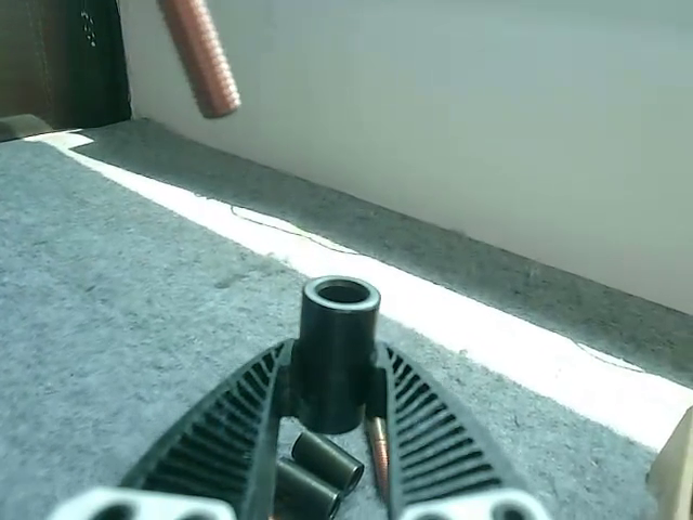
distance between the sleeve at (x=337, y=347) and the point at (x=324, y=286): 0.6 inches.
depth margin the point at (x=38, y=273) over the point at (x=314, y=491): 5.8 inches.
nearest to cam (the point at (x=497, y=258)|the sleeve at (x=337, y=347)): The sleeve at (x=337, y=347).
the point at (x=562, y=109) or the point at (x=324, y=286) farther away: The point at (x=562, y=109).
